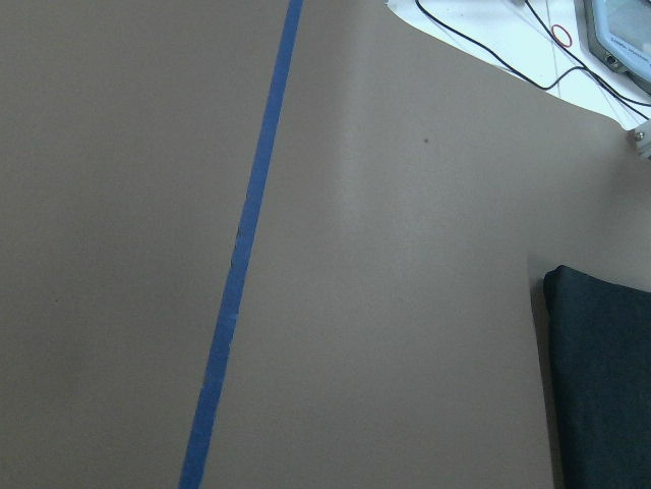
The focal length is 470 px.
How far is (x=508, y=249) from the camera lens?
35.9 cm

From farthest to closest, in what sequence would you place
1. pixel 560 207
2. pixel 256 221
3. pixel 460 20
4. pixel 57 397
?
pixel 460 20
pixel 560 207
pixel 256 221
pixel 57 397

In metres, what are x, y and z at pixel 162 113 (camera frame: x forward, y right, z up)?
(0.282, -0.098, 0.080)

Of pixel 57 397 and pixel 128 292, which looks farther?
pixel 128 292

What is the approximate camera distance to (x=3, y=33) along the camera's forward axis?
261 mm

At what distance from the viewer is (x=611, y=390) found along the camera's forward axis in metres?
0.34

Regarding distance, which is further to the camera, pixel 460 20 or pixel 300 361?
pixel 460 20

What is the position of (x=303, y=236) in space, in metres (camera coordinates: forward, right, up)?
(0.291, -0.014, 0.006)

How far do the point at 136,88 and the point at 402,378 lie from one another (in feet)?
0.77

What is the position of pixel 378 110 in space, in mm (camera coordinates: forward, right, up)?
(356, 40, 103)

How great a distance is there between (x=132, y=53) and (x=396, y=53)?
0.20 metres

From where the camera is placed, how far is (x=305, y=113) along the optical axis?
326mm

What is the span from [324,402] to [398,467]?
0.06 m

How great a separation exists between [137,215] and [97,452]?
0.12 m

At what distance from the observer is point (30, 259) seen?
226 millimetres

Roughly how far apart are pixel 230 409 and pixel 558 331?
24.0cm

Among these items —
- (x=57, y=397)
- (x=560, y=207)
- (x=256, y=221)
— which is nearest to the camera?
(x=57, y=397)

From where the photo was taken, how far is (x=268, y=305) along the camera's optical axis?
0.27 metres

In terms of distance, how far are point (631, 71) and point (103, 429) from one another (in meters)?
0.86

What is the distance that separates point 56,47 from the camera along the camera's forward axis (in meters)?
0.27

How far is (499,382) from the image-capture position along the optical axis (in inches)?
12.25

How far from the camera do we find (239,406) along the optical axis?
0.788ft

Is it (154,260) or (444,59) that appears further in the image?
(444,59)
